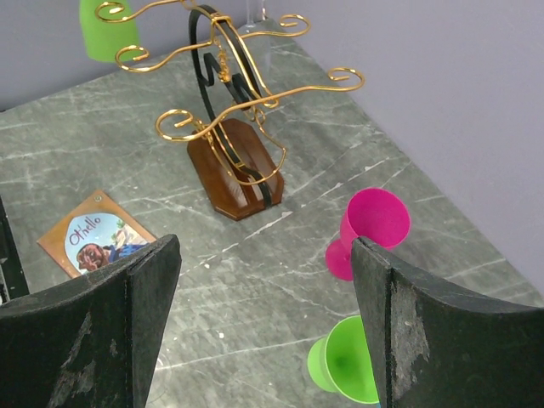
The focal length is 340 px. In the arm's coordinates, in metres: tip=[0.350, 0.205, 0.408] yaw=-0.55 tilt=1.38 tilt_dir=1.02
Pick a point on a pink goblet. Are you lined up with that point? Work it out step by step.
Pink goblet: at (376, 216)
Going straight down, the gripper lands at: (263, 341)
Error right in the image: about 0.155 m
Error up in the image: about 0.154 m
Image right, in the arm's axes = (cos(yaw), sin(yaw)) = (cos(-0.55), sin(-0.55)) = (0.853, -0.523)
Image up, in the arm's axes = (-sin(yaw), cos(yaw)) = (0.523, 0.853)
Move = error right * image right + error up * image up = 0.155 * (0.853, -0.523) + 0.154 * (0.523, 0.853) = (0.213, 0.050) m
New position = tip + move = (0.350, 0.205) + (0.213, 0.050) = (0.563, 0.255) m
Length of the move = sqrt(0.213^2 + 0.050^2) = 0.219 m
Lined up (within 0.02 m)? 0.219 >= 0.02, so no
